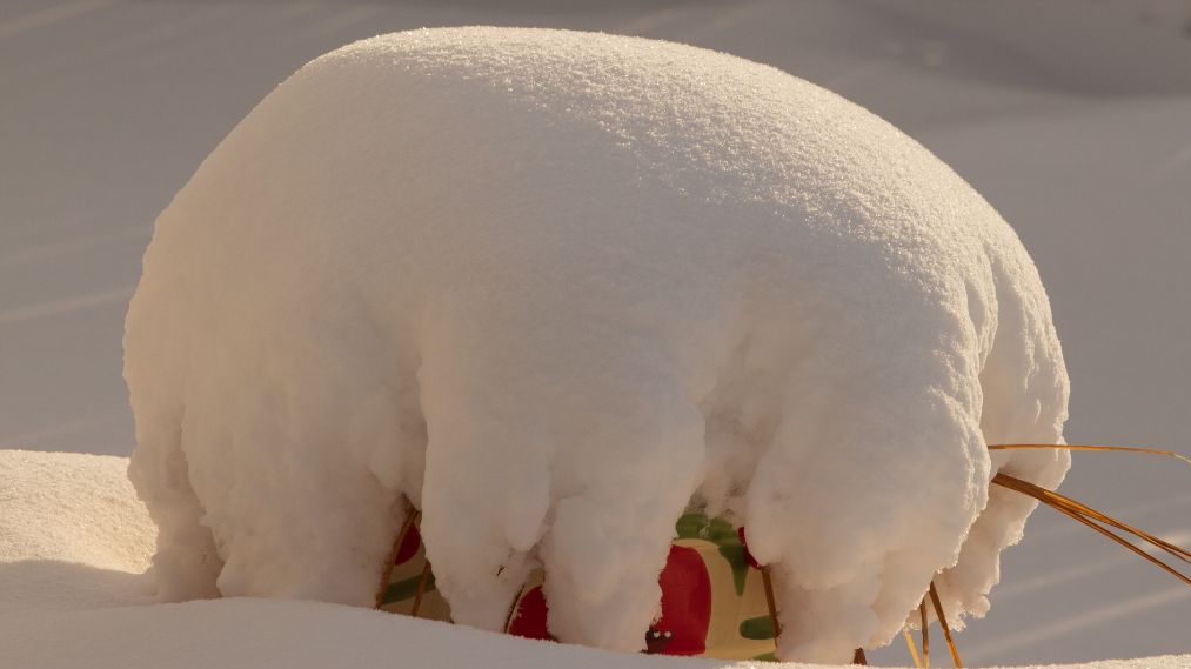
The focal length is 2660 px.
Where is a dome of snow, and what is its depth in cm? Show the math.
Location: (584, 339)
Endpoints: (133, 310), (1064, 374)
Size in the image = √((1064 - 133)² + (374 - 310)²) = 933 px
Real size ≈ 48.0 cm
Distance = focal length × real size / size in the image = 2660 × 48.0 / 933 = 136.8 cm
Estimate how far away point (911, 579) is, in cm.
139.1
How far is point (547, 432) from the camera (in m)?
1.318
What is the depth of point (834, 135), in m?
1.426
